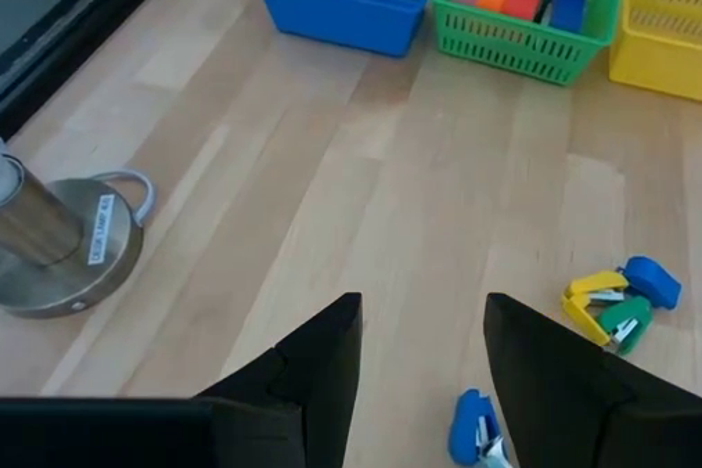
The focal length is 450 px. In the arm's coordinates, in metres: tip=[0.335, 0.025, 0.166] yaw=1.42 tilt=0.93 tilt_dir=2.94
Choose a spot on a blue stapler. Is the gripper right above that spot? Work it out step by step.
Blue stapler: at (471, 427)
Where the gripper would land: (381, 433)
Error right in the picture: about 0.047 m
Error up in the picture: about 0.001 m
Picture right, in the arm's axes = (cos(yaw), sin(yaw)) = (cos(1.42), sin(1.42)) = (0.150, 0.989)
Picture up, in the arm's axes = (-sin(yaw), cos(yaw)) = (-0.989, 0.150)
Move = error right * picture right + error up * picture up = 0.047 * (0.150, 0.989) + 0.001 * (-0.989, 0.150) = (0.006, 0.047) m
New position = tip + move = (0.335, 0.025) + (0.006, 0.047) = (0.341, 0.072) m
Length of the move = sqrt(0.006^2 + 0.047^2) = 0.047 m
Lined up (within 0.02 m)? 0.047 >= 0.02, so no
